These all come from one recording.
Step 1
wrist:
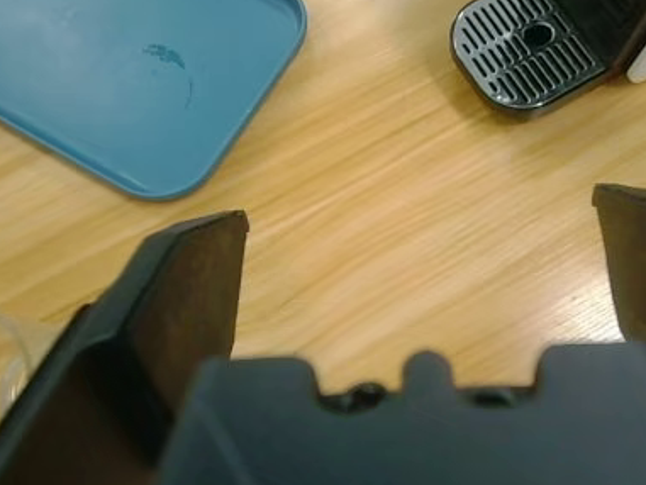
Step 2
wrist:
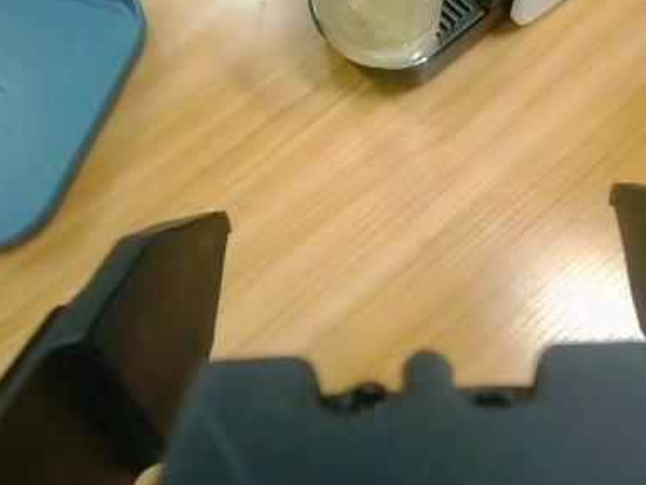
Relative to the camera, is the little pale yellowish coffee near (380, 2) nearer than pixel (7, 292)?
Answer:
yes
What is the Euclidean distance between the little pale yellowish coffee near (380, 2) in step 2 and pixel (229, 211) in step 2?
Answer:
5.1 inches
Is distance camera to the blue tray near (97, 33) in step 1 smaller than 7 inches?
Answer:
no
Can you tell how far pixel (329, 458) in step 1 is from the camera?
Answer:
1.9 inches
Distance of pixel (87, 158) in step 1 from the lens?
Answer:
13.5 inches
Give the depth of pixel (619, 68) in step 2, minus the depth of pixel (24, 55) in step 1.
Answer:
-3.7 inches
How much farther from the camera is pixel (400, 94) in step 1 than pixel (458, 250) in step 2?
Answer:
2.7 inches
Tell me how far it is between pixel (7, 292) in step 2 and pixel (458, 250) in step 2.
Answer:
8.9 inches
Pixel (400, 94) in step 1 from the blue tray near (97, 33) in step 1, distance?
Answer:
8.1 inches
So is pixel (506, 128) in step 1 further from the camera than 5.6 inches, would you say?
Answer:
yes
